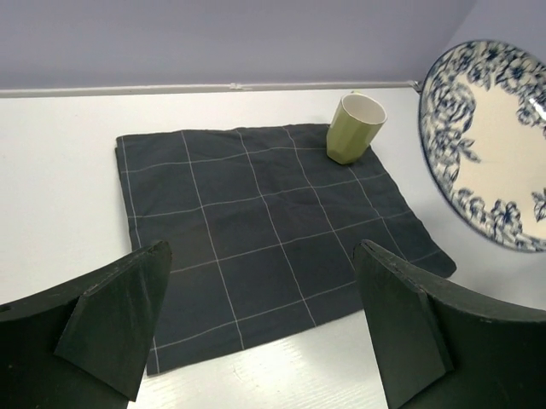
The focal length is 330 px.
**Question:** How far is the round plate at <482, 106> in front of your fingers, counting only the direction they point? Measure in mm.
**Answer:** About 218 mm.

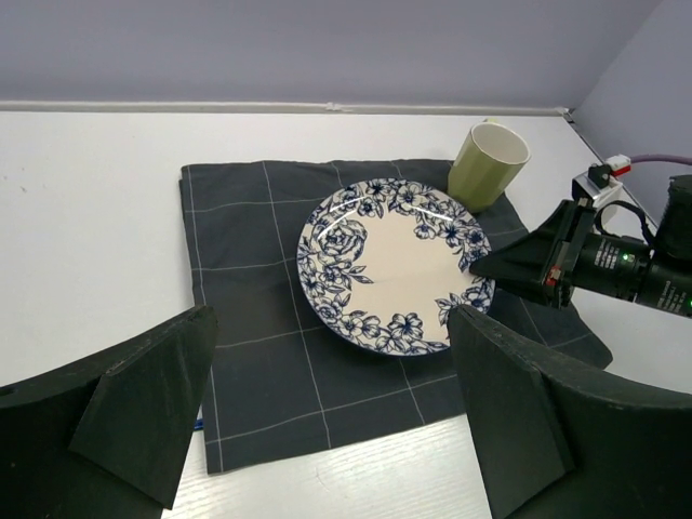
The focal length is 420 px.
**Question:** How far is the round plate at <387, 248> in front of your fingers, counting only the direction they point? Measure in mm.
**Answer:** About 245 mm.

